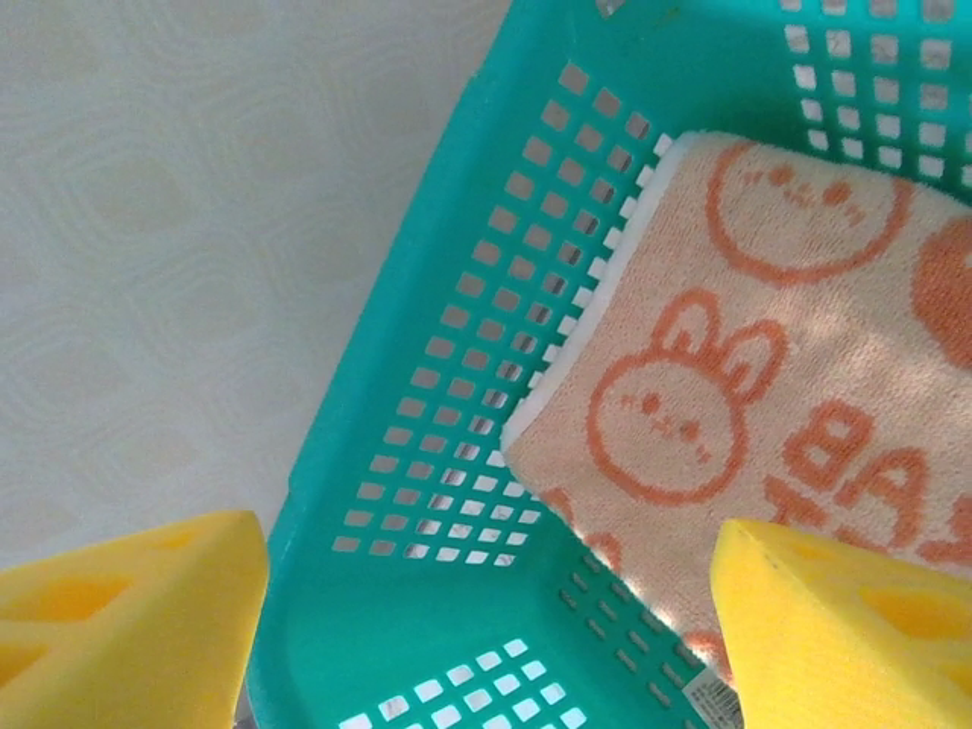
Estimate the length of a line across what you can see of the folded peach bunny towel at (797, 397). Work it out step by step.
Physical size: about 13.3 cm
Opposite edges: (665, 622), (923, 186)
Size in the image = sqrt((923 - 665)^2 + (622 - 186)^2) = 507 px
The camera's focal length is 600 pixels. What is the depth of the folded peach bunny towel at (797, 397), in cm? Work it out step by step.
Depth = focal length * physical size / size in the image = 600 * 13.3 / 507 = 15.7 cm
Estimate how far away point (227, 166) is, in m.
0.201
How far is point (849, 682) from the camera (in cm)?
6.1
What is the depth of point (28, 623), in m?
0.063
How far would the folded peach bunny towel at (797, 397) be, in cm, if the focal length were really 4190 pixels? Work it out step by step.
Depth = focal length * physical size / size in the image = 4190 * 13.3 / 507 = 109.9 cm
